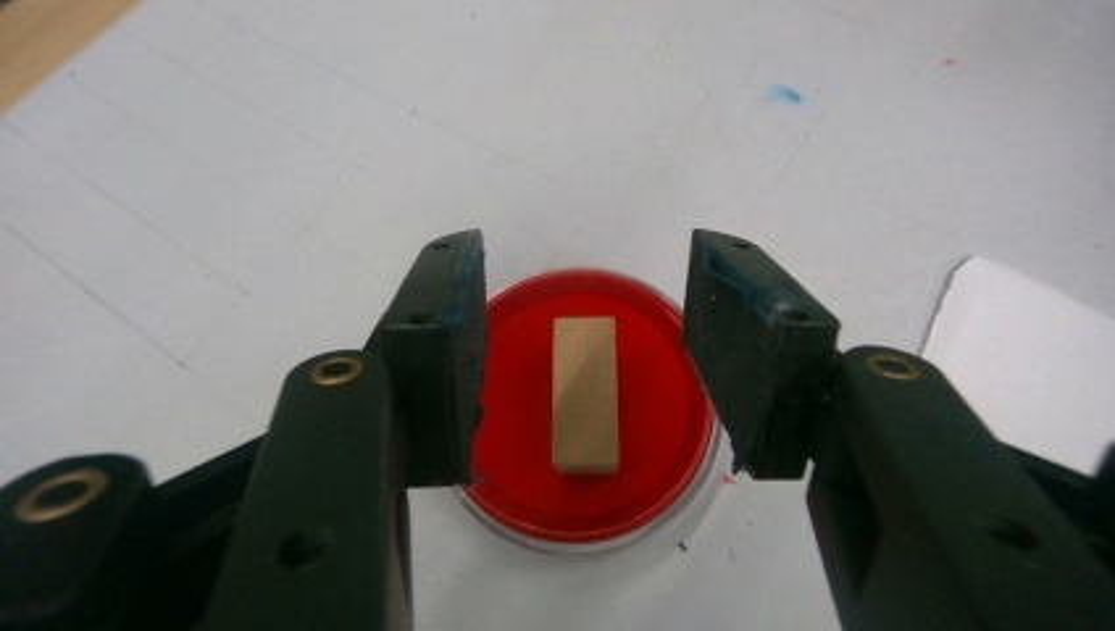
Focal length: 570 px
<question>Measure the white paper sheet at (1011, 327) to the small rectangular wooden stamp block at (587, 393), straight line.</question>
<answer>Looks like 131 millimeters.</answer>
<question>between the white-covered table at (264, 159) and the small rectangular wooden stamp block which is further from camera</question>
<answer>The white-covered table is deeper.</answer>
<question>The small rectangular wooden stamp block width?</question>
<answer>Approximately 14 millimeters.</answer>
